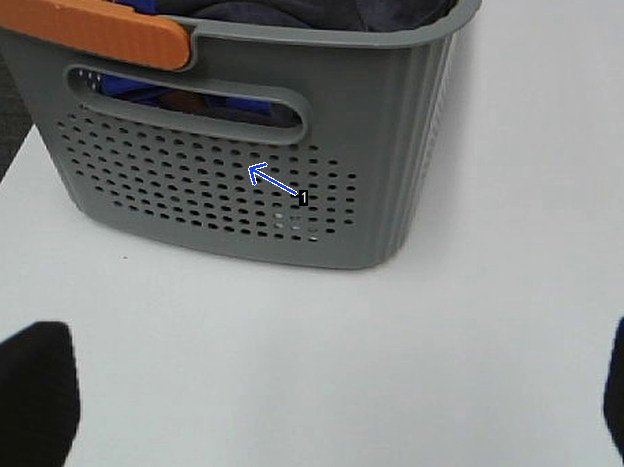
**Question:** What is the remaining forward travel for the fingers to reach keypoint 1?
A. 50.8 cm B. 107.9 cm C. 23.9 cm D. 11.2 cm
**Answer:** C

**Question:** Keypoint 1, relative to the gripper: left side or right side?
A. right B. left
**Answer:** B

